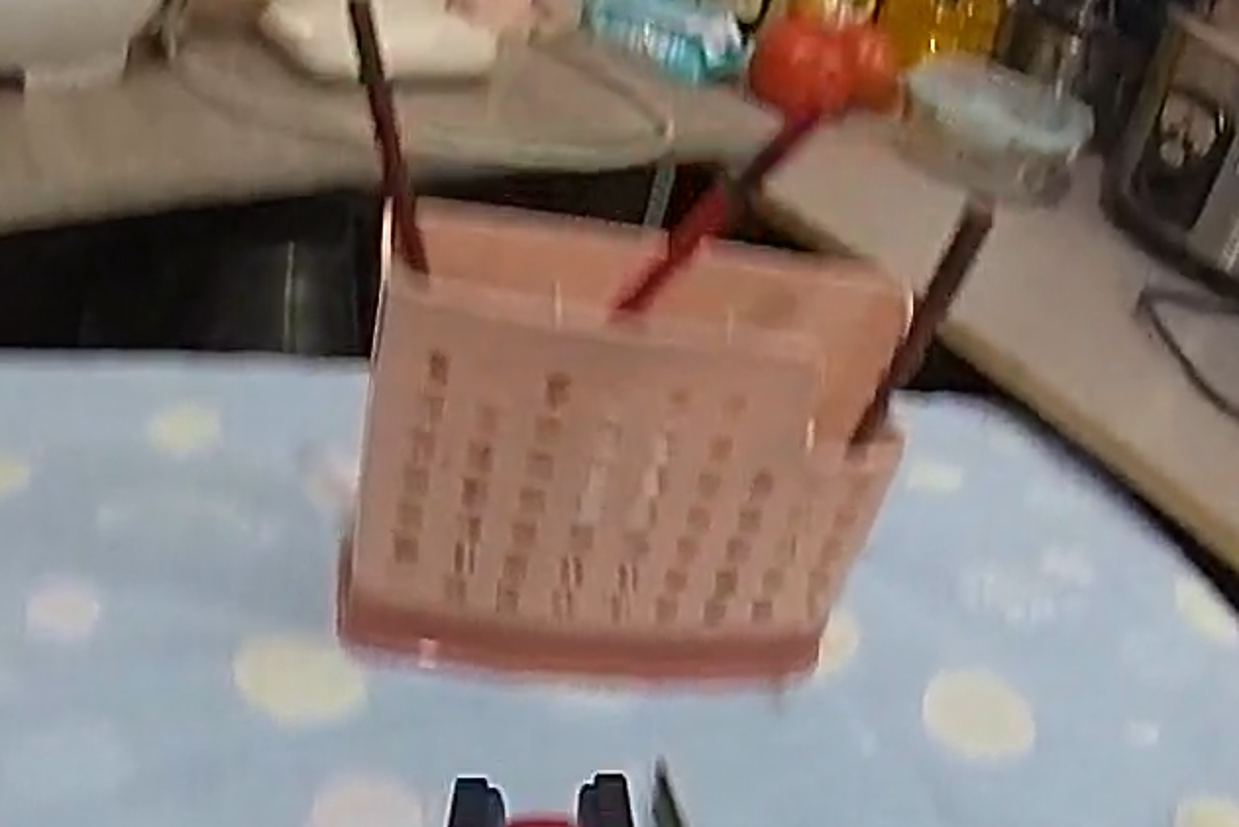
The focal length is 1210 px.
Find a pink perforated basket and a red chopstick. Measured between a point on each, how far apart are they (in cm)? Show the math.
Pink perforated basket: pixel (586, 494), depth ≈ 39.3 cm
Red chopstick: pixel (694, 228), depth ≈ 33.2 cm
Gap in the image plane ≈ 7.9 cm
Depth gap = 39.3 − 33.2 = 6.1 cm
Total distance = √(gap in the image plane² + depth gap²) = √(7.9² + 6.1²) = 10.0 cm
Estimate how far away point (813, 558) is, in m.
0.427
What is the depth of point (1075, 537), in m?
0.576
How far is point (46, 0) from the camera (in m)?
0.594
